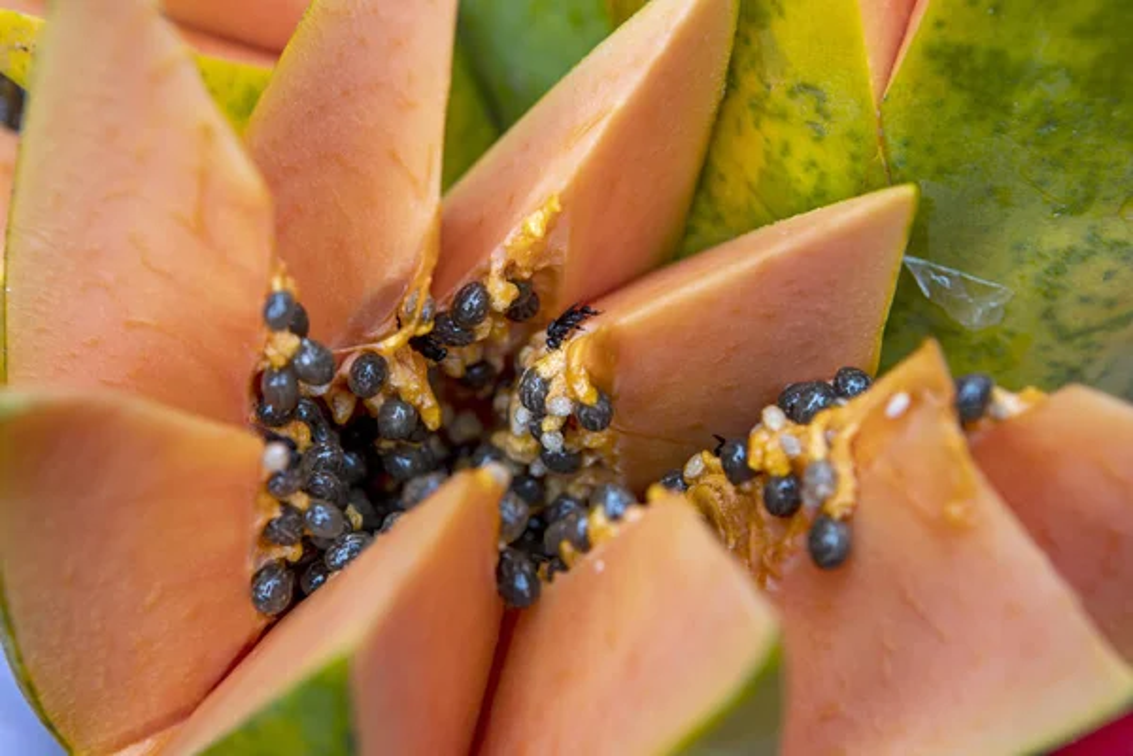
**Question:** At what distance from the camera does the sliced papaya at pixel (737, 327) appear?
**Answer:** Relative to the camera, the sliced papaya at pixel (737, 327) sits at a depth of 21.9 centimeters.

